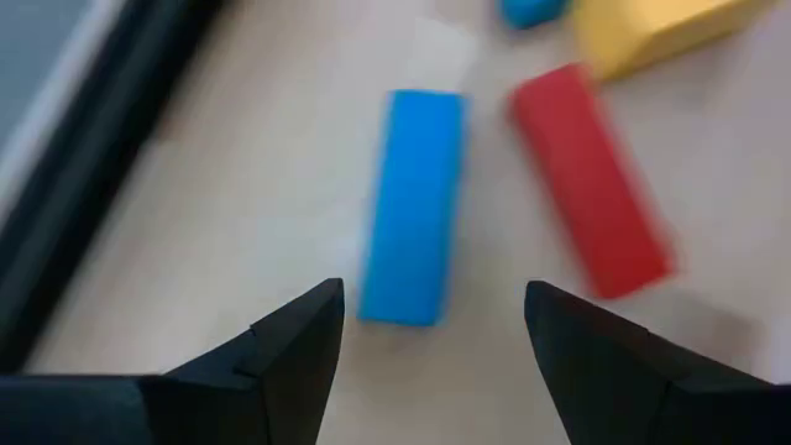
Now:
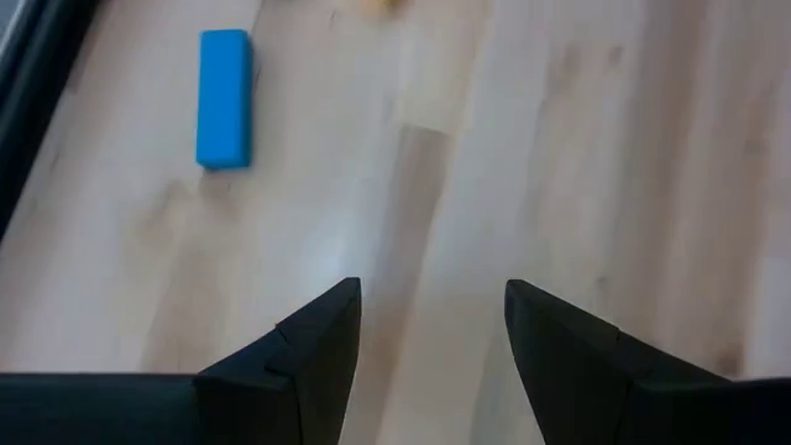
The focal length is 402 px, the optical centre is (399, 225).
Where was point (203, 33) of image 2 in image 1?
[394, 95]
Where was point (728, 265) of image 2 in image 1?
out of view
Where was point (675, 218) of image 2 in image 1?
out of view
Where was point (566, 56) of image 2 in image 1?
out of view
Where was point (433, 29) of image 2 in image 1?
[751, 132]
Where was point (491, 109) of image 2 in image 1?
out of view
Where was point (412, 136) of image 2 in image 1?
[695, 312]
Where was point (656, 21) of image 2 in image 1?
out of view
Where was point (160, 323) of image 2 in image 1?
out of view
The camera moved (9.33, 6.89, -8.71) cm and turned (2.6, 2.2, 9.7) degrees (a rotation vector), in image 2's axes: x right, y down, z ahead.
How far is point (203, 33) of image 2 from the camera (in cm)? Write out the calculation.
Same point in image 1: (394, 95)
Lens distortion: small
Without the rotation = (394, 95) rotated by (-2.6, -2.2, -9.7) degrees = (359, 118)
Parallax in x = 359 - 203 = 156 px
Pixels from centre = 359 - 399 = -40 px
Depth = (focal length × move right - pixels from centre × move ahead) / parallax = (402 × 9.33 - (-40) × (-8.71)) / 156 = (3750.66 - 348.4) / 156 = 3402.26 / 156 = 21.8 cm
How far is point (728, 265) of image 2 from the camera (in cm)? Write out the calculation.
Same point in image 1: out of view, so can't triangulate
Estimated depth ≈ 21.3 cm
